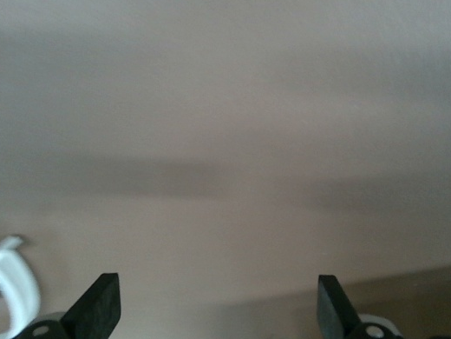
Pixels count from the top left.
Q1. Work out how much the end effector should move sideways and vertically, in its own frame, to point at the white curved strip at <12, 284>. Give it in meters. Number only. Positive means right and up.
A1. [-0.200, -0.060]

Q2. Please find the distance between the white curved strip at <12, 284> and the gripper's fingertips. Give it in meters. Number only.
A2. 0.251

